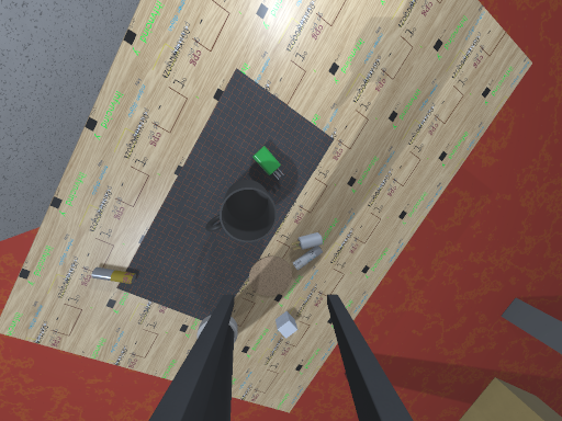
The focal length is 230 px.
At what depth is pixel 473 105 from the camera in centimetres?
49.9

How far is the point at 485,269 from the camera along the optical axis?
4.980ft

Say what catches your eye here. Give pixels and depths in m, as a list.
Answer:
- plug (267,161): 0.423 m
- coaster (270,275): 0.513 m
- cube (285,325): 0.516 m
- mug (246,212): 0.468 m
- battery (307,257): 0.500 m

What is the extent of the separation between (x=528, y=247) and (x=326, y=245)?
1879 mm

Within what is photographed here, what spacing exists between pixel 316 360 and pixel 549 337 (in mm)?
1813

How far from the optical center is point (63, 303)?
0.456 meters

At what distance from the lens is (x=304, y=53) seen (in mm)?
418

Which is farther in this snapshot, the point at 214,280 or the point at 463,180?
the point at 463,180

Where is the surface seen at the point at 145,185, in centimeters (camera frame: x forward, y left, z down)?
(42.8, 25.7, -4.7)

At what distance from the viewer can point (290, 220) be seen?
1.619 ft

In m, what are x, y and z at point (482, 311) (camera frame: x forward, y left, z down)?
(1.612, -1.436, 0.724)

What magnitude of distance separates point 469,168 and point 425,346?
1.250 m

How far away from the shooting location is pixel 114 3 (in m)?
0.593

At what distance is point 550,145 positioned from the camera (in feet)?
4.469

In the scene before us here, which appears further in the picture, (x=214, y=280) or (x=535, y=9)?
(x=535, y=9)

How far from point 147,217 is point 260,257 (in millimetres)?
242

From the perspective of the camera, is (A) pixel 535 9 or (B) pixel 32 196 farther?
(A) pixel 535 9

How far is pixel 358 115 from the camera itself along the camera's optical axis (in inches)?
18.21
